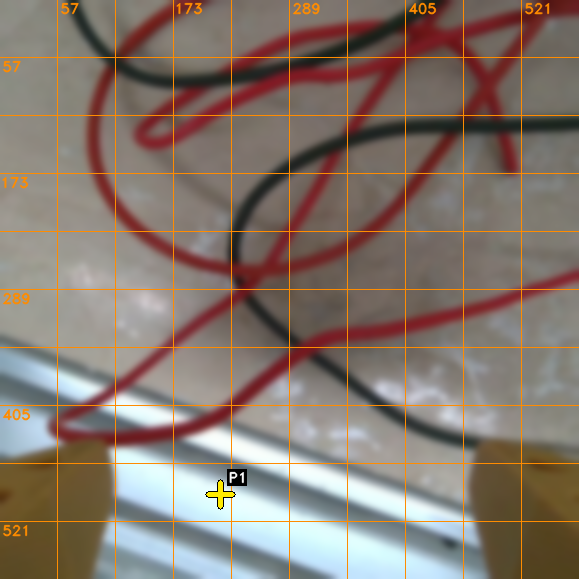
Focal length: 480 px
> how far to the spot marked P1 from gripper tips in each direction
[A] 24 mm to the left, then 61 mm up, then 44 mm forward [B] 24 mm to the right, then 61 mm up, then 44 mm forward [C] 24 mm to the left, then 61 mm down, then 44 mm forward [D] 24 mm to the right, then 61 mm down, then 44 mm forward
C
